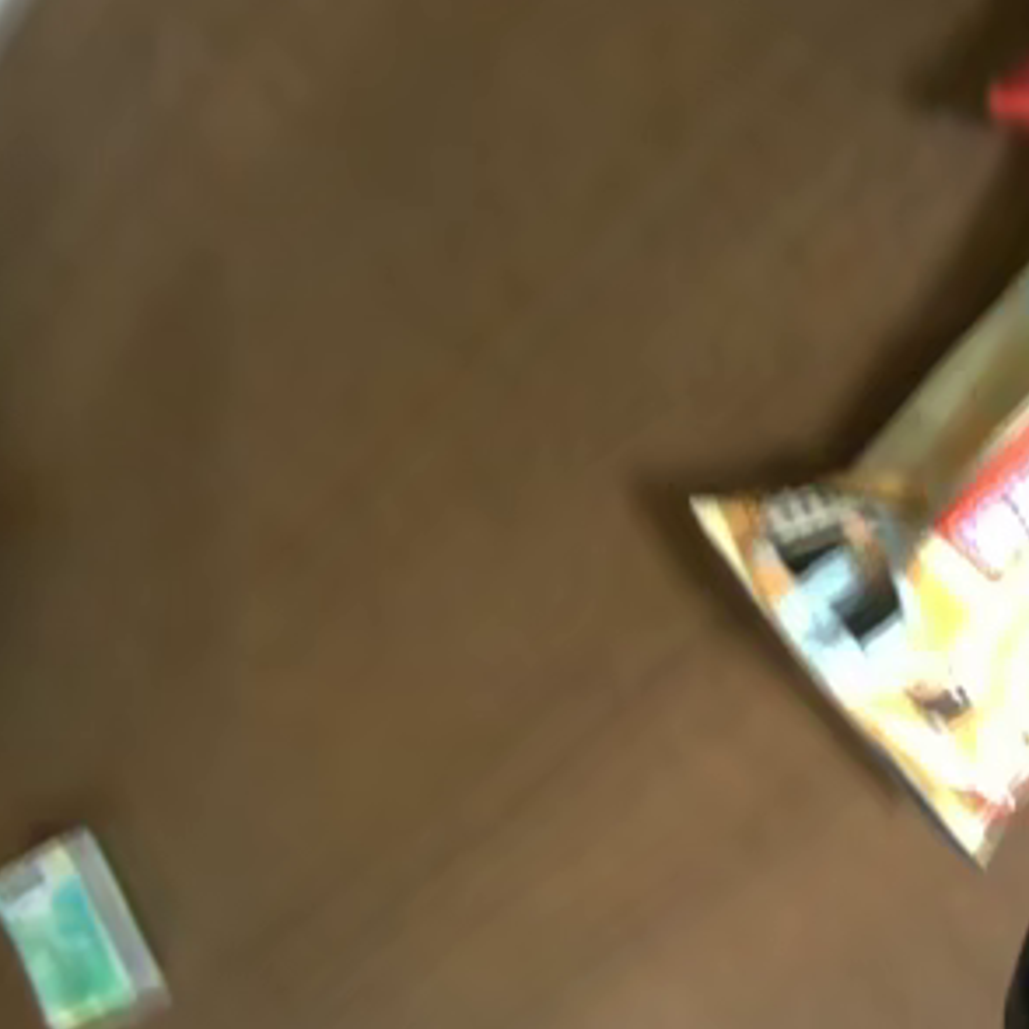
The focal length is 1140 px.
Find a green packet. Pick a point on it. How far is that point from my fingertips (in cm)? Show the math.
Where the fingertips would meet: pixel (460, 968), depth ≈ 9.5 cm
Green packet: pixel (57, 897), depth ≈ 52.6 cm
Forward = object depth - fingertip depth = 52.6 - 9.5 = 43.1 cm
Right of the fingertips ≈ -18.8 cm
Down from the fingertips ≈ 12.6 cm
Straight-line distance = √(forward² + right² + down²) = √(43.1² + (-18.8)² + 12.6²) = 48.7 cm
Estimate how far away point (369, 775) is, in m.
0.464
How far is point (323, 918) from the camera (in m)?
0.479
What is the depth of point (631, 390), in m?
0.410
